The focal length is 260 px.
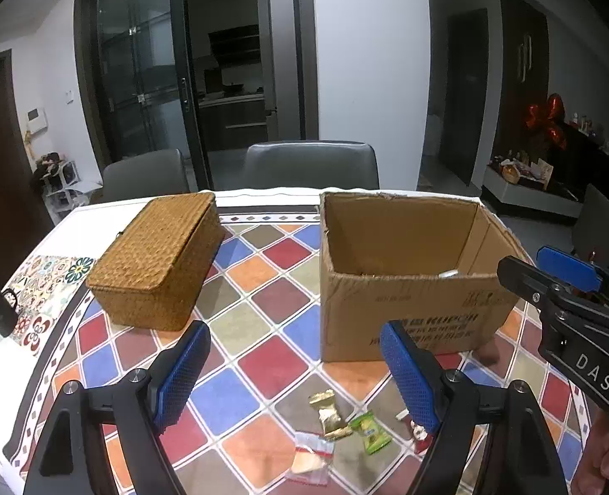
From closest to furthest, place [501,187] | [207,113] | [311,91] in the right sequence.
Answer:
[311,91] < [501,187] < [207,113]

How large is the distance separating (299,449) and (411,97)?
1.45 meters

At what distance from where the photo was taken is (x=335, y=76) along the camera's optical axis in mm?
1072

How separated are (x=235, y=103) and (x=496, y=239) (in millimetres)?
3348

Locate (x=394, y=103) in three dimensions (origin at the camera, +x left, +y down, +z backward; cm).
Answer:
(-47.0, -74.7, -113.6)

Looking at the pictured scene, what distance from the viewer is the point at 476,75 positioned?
184.2cm

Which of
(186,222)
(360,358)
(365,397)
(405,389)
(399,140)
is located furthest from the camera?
(399,140)

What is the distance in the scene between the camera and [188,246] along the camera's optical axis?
0.35 m

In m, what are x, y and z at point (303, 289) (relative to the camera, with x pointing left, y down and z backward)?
(0.002, 0.064, -0.390)

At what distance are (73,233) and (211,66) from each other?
3.35m

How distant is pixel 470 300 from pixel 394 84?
1269mm

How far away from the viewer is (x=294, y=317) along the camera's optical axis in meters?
0.35

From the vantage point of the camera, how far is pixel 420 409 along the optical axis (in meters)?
0.07

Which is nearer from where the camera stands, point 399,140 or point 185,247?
point 185,247

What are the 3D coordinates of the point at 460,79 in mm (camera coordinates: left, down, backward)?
(-1889, -2026, -2177)

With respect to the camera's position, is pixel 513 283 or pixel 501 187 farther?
pixel 501 187

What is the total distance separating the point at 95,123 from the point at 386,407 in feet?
6.88

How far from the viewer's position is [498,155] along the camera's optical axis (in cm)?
184.3

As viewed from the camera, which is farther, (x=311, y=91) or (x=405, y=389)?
(x=311, y=91)

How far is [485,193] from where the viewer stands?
2073 mm

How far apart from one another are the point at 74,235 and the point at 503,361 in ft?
3.46

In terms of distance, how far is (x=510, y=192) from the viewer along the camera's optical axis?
168.2 centimetres

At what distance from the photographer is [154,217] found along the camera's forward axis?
40.5 cm
